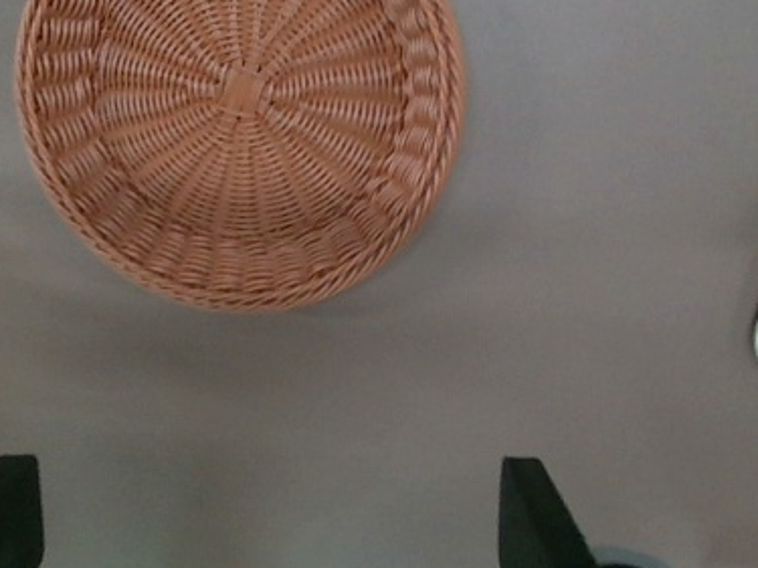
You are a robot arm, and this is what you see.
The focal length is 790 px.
Q: How much do I need to move up or down, in my own frame, to center the gripper on the basket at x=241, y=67? Reply in plain English.
A: 92 millimetres up in the tool frame.
Q: fingertips to the basket, forward component along the tool axis only? Reply in plain English.
A: The basket: 399 millimetres.
Q: The basket: left or right of the hand? Reply in plain English.
A: It's left for the basket.
